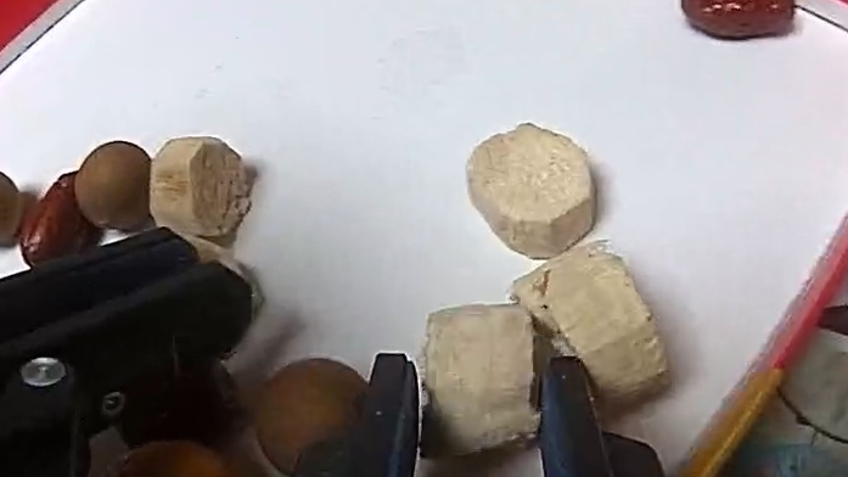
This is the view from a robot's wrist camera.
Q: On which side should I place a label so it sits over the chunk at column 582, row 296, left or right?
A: Right.
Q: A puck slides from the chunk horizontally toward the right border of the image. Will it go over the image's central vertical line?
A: No.
